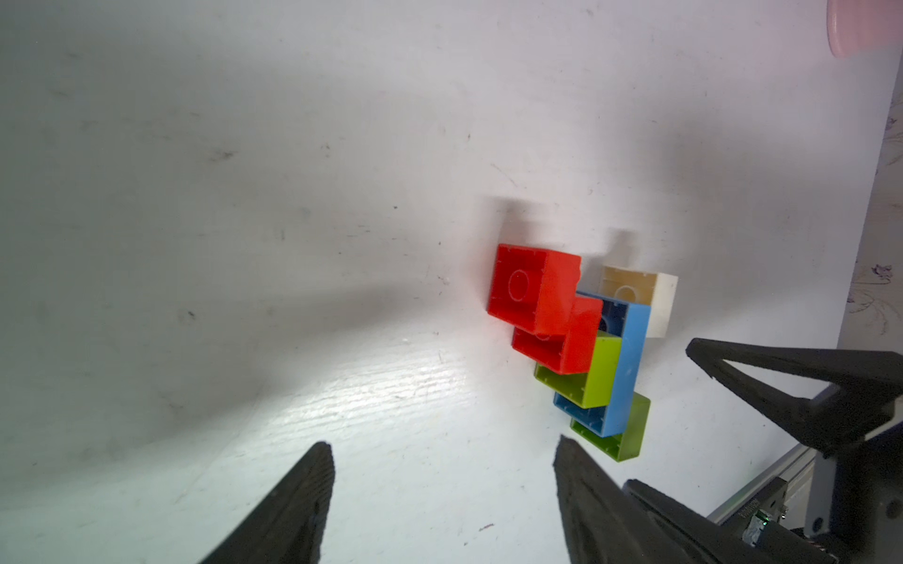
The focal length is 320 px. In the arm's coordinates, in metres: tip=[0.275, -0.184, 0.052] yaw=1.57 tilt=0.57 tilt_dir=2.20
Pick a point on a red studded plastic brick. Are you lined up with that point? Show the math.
Red studded plastic brick: pixel (537, 275)
Going straight down, the gripper lands at: (400, 392)
Error right in the picture ≈ 0.049 m
Error up in the picture ≈ 0.046 m
Picture right, in the arm's axes = (cos(yaw), sin(yaw)) = (cos(1.57), sin(1.57)) = (0.001, 1.000)
Picture up, in the arm's axes = (-sin(yaw), cos(yaw)) = (-1.000, 0.001)
Move = error right × picture right + error up × picture up = 0.049 × (0.001, 1.000) + 0.046 × (-1.000, 0.001) = (-0.046, 0.049) m
Goal = tip + move = (0.275, -0.184) + (-0.046, 0.049) = (0.229, -0.135) m
Length of the move = √((-0.046)² + 0.049²) = 0.067 m
Lined up (within 0.02 m)? 0.067 ≥ 0.02, so no
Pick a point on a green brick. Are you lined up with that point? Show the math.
Green brick: pixel (584, 388)
Going straight down, the gripper lands at: (400, 392)
Error right in the picture ≈ 0.078 m
Error up in the picture ≈ -0.005 m
Picture right, in the arm's axes = (cos(yaw), sin(yaw)) = (cos(1.57), sin(1.57)) = (0.001, 1.000)
Picture up, in the arm's axes = (-sin(yaw), cos(yaw)) = (-1.000, 0.001)
Move = error right × picture right + error up × picture up = 0.078 × (0.001, 1.000) + (-0.005) × (-1.000, 0.001) = (0.005, 0.078) m
Goal = tip + move = (0.275, -0.184) + (0.005, 0.078) = (0.280, -0.106) m
Length of the move = √(0.005² + 0.078²) = 0.078 m
Lined up (within 0.02 m)? 0.078 ≥ 0.02, so no
